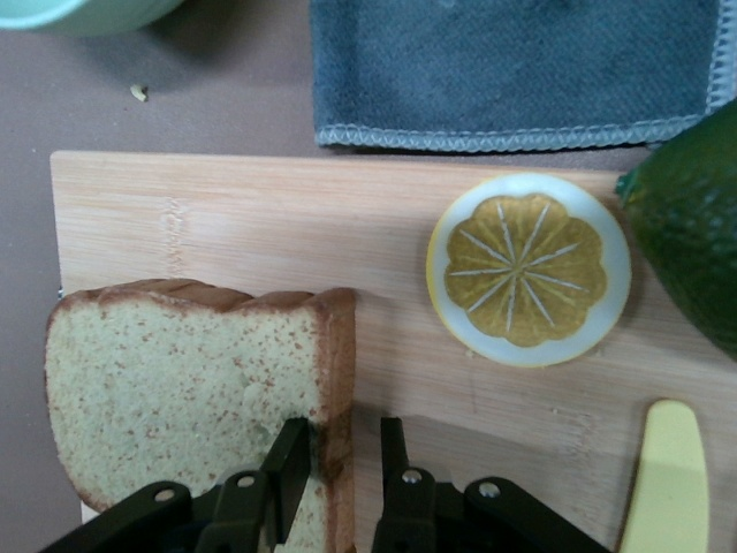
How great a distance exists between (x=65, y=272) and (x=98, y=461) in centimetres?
8.7

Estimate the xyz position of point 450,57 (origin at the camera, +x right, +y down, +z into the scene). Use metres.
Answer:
(0.025, -0.070, 0.140)

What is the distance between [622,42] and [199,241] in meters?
0.157

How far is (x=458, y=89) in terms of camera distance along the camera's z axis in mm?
141

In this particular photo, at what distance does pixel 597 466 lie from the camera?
0.454 feet

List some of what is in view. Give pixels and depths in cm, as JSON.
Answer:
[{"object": "lemon slice", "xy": [527, 267], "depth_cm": 13.2}]

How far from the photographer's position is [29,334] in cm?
24.2

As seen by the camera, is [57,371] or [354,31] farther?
[57,371]

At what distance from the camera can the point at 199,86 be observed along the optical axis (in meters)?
0.178

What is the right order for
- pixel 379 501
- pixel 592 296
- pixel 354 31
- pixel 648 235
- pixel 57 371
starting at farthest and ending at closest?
1. pixel 57 371
2. pixel 379 501
3. pixel 354 31
4. pixel 592 296
5. pixel 648 235

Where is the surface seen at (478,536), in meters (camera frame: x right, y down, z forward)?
(0.025, 0.060, 0.103)

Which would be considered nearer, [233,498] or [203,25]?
[233,498]

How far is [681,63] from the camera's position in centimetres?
12.1

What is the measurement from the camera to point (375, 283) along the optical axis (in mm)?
154

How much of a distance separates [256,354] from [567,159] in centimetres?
12.0

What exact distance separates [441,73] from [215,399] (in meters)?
0.139

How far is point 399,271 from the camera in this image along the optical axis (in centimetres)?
15.0

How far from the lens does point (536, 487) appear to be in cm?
14.6
